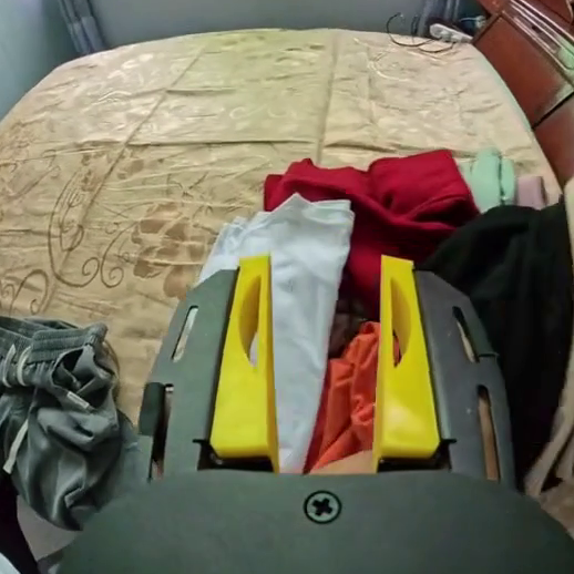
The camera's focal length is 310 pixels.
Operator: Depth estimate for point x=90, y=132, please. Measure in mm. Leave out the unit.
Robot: 991
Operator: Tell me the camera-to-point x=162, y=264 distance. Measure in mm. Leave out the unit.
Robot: 692
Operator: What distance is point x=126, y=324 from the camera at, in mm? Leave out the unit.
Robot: 634
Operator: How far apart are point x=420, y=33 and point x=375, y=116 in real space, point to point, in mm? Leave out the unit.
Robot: 1533
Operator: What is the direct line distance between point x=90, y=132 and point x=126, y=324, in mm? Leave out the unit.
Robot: 861
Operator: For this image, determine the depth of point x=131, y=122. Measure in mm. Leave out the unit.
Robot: 978
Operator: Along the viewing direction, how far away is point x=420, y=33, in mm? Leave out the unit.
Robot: 1582
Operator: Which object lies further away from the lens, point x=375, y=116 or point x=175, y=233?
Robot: point x=375, y=116
